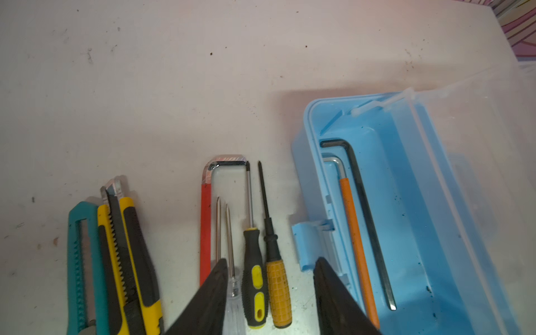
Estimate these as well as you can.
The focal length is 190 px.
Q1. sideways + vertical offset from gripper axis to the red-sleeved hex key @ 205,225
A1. left 6.8 cm and down 5.7 cm

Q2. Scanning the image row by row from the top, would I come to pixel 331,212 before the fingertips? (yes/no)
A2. yes

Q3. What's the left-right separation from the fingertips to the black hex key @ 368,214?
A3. right 13.0 cm

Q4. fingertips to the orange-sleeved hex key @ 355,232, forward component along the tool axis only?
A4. 10.8 cm

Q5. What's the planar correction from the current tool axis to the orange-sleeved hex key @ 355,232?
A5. right 10.7 cm and down 8.3 cm

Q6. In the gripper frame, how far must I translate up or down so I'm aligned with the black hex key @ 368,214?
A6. down 7.3 cm

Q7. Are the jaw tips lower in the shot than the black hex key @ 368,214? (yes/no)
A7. yes

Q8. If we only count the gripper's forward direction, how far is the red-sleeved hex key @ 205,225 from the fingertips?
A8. 9.2 cm

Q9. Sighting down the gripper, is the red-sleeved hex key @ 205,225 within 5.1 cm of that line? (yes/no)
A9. no

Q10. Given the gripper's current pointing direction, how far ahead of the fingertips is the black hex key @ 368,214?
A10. 12.5 cm

